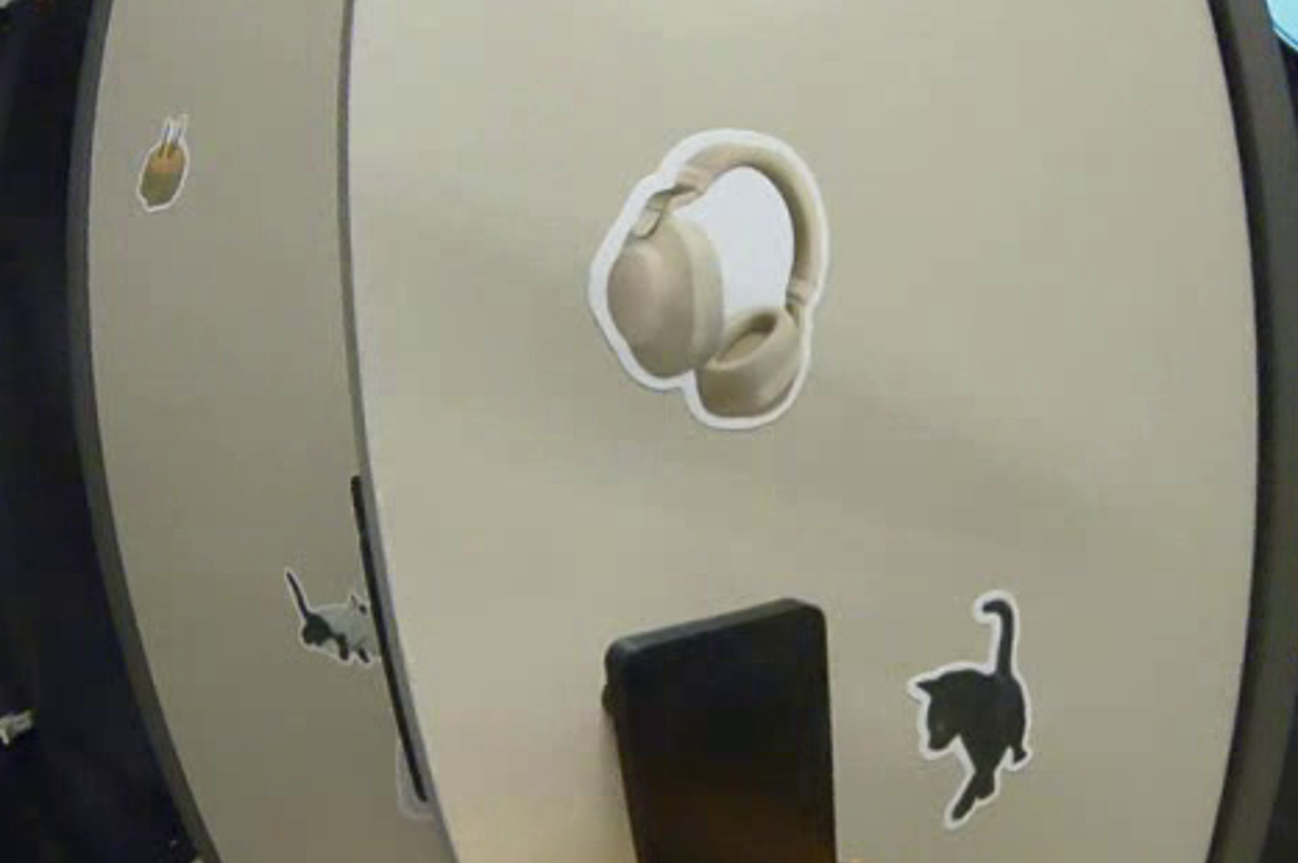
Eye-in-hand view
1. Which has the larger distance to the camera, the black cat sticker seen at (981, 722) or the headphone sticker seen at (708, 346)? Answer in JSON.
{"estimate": "black cat sticker"}
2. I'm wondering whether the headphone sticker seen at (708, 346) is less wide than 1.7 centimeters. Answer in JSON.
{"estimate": false}
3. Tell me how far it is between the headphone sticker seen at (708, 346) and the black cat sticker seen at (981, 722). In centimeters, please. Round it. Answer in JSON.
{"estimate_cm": 9}
